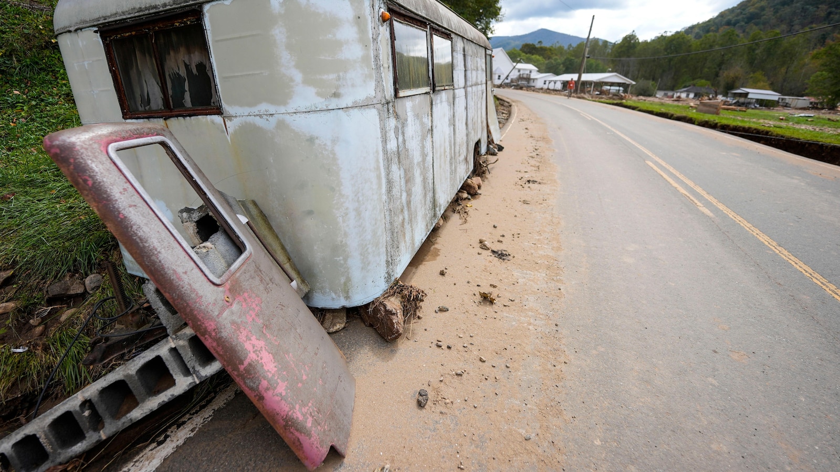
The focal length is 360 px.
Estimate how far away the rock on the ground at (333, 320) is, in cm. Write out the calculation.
Edge pixels: (332, 309), (332, 332)
True size ~ 23.0 cm
Apparent size = 332 - 309 = 23 px
Depth = focal length * true size / apparent size = 360 * 23.0 / 23 = 360.0 cm
